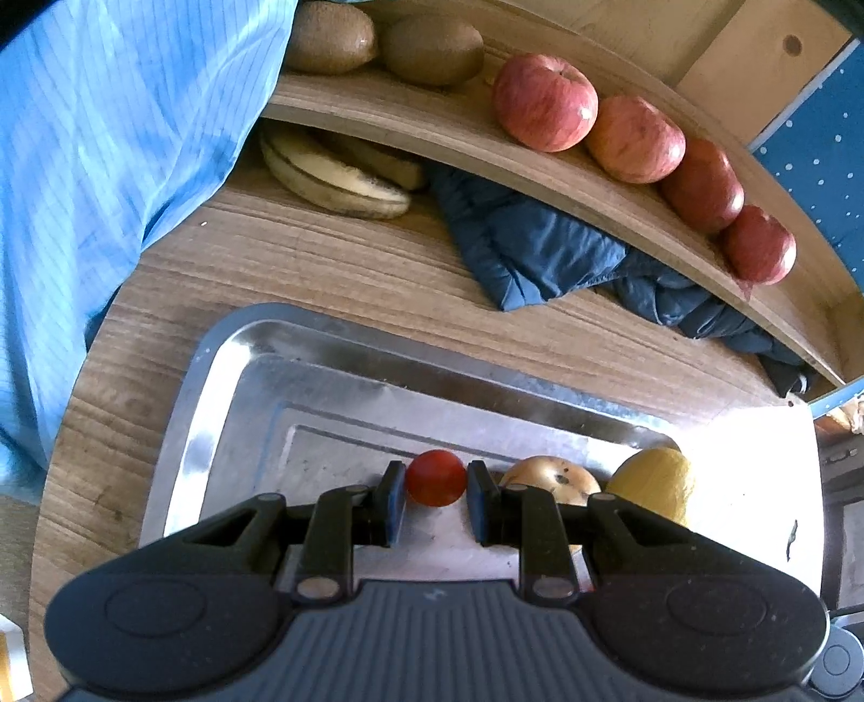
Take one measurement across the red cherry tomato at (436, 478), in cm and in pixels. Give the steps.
Real span ≈ 2.3 cm
Endpoints: (436, 449), (436, 506)
Span in pixels = 506 − 449 = 57 px
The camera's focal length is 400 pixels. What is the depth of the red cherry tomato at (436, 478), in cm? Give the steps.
Depth = focal length × real span / span in pixels = 400 × 2.3 / 57 = 16.1 cm
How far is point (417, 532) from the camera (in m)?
0.18
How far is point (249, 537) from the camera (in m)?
0.07
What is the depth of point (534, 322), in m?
0.25
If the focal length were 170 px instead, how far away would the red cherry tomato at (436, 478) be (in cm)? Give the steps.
Depth = focal length × real span / span in pixels = 170 × 2.3 / 57 = 6.9 cm
